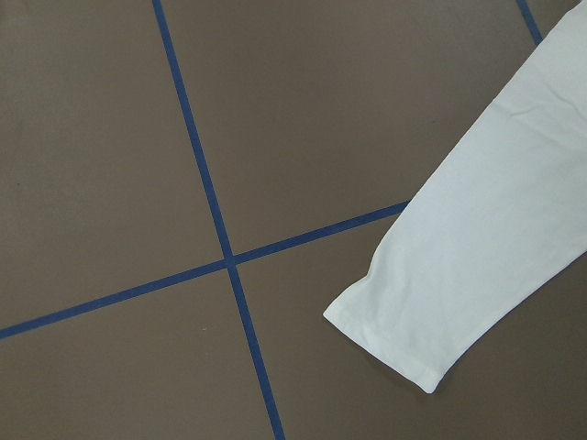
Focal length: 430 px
**Estimate the true distance between point (57, 144) and point (50, 197).
[A] 242 millimeters [B] 123 millimeters [C] 32 millimeters [D] 62 millimeters**
D

**Estimate depth: point (41, 413).
[A] 445 millimeters [B] 234 millimeters [C] 849 millimeters**
A

**Quick check: how far is point (203, 274) from point (41, 413)?
[A] 222 millimeters [B] 459 millimeters**
A

**Estimate the camera's range to point (50, 197).
[A] 480 millimeters [B] 230 millimeters [C] 110 millimeters**
A

